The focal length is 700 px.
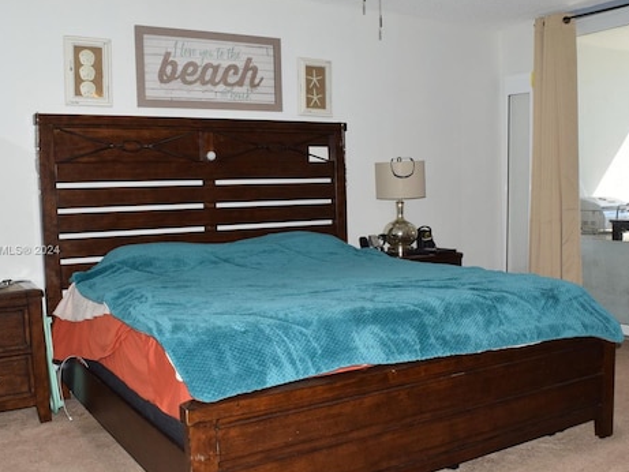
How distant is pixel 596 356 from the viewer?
2.93m

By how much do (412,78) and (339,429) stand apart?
3.47 m

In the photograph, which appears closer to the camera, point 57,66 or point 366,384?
point 366,384

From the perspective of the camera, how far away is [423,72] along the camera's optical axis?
5.21 metres

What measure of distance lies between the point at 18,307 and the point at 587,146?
3.98 m

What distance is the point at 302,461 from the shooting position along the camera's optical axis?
2.18 meters

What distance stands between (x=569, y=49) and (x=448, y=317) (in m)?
3.18

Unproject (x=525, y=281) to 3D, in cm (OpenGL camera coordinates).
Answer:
(90, -20, -296)

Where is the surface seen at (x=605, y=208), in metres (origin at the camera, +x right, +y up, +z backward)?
(2.10, 0.20, -5.00)

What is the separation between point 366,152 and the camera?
496cm

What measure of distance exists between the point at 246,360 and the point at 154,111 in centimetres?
249

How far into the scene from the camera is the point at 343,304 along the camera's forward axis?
2.49 m

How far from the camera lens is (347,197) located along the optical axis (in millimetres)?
4872

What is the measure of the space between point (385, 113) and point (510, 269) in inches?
68.1

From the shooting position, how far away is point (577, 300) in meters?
2.90

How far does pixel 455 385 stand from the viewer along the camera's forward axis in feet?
8.27

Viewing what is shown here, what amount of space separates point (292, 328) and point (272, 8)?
2903mm

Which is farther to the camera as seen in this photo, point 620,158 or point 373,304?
point 620,158

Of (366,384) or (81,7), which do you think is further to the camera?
(81,7)

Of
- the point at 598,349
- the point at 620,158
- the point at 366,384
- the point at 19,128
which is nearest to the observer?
the point at 366,384

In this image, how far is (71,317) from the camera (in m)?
3.44

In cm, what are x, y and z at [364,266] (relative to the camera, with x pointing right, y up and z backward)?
(27, -17, -375)

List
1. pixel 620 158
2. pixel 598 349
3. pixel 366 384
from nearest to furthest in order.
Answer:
1. pixel 366 384
2. pixel 598 349
3. pixel 620 158
